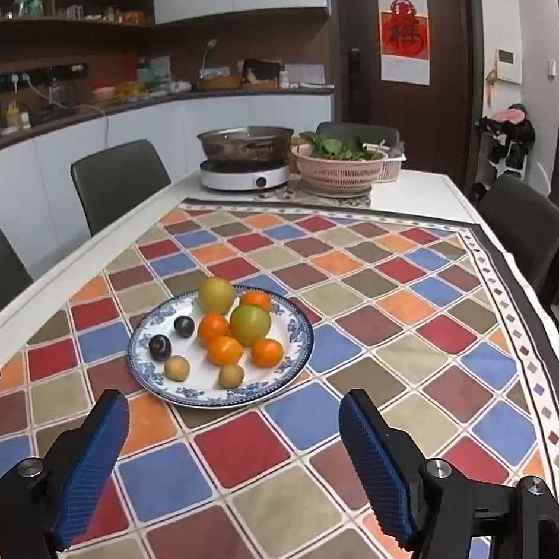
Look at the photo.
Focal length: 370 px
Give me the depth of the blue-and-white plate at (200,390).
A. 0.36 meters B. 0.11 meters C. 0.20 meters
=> A.
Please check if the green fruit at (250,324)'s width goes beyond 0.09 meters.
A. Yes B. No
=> B.
